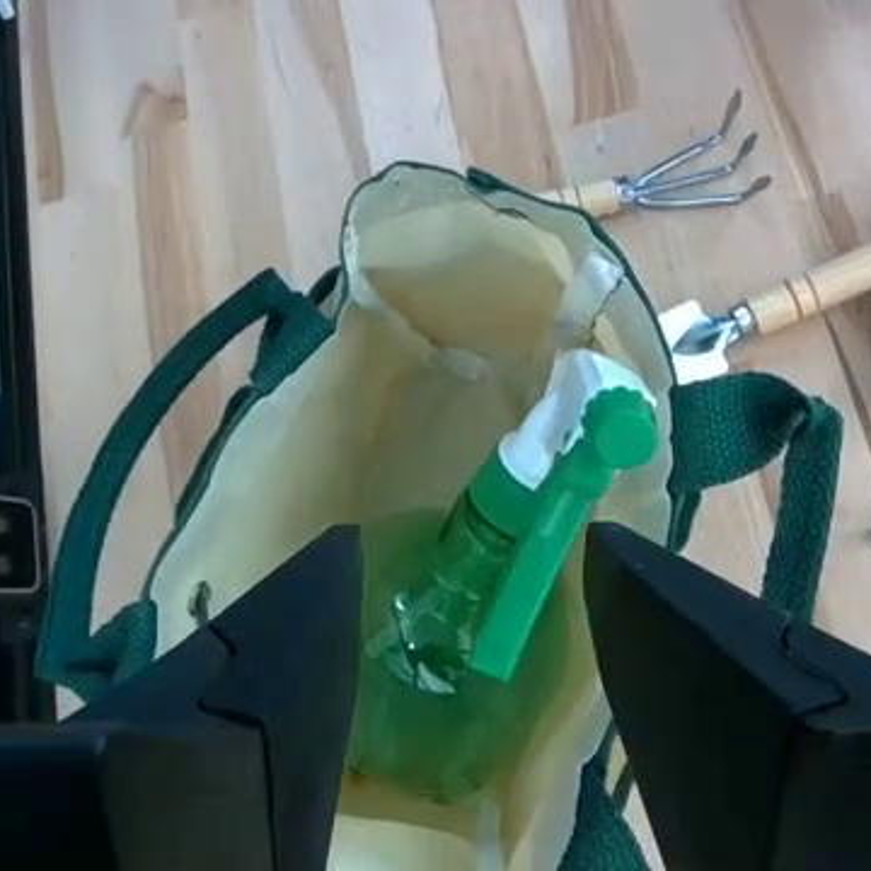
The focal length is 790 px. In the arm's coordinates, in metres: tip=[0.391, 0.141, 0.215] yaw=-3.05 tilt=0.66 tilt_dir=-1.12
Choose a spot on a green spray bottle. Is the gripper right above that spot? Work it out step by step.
Green spray bottle: pixel (528, 545)
Where the gripper would land: (549, 590)
Offset right in the picture: about -0.004 m
Offset up in the picture: about 0.010 m
Picture right, in the arm's axes = (cos(yaw), sin(yaw)) = (cos(-3.05), sin(-3.05)) = (-0.996, -0.091)
Picture up, in the arm's axes = (-sin(yaw), cos(yaw)) = (0.091, -0.996)
Move = offset right * picture right + offset up * picture up = -0.004 * (-0.996, -0.091) + 0.010 * (0.091, -0.996) = (0.005, -0.010) m
Target = tip + move = (0.391, 0.141) + (0.005, -0.010) = (0.396, 0.131) m
Length of the move = sqrt(0.005^2 + (-0.010)^2) = 0.011 m
Lined up (within 0.02 m)? 0.011 < 0.02, so yes
